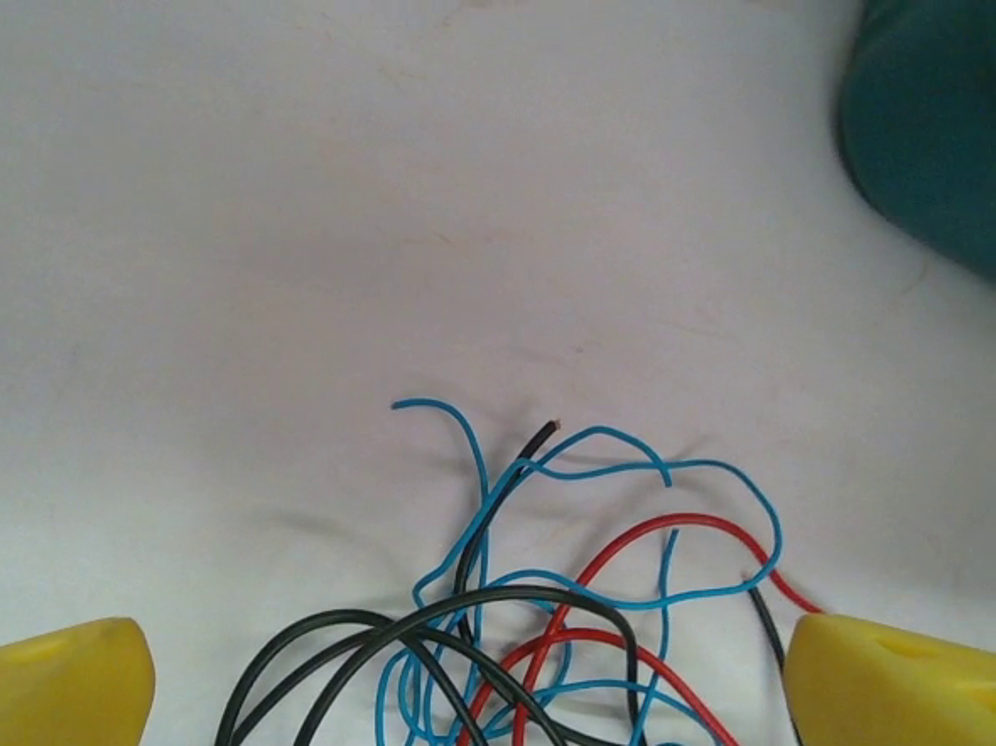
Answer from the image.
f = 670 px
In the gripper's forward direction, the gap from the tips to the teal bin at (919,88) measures 143mm.
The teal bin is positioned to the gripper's right.
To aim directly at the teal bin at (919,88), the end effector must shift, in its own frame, up.
